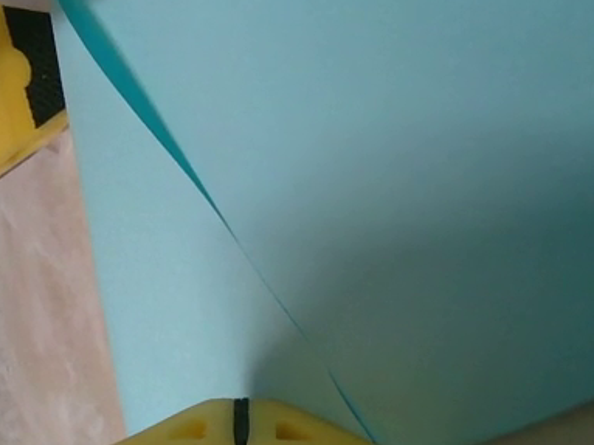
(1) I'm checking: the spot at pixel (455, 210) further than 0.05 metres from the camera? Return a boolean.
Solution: true
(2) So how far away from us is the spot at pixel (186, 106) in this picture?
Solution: Estimated at 0.090 metres.
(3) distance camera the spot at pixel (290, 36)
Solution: About 0.074 metres from the camera.
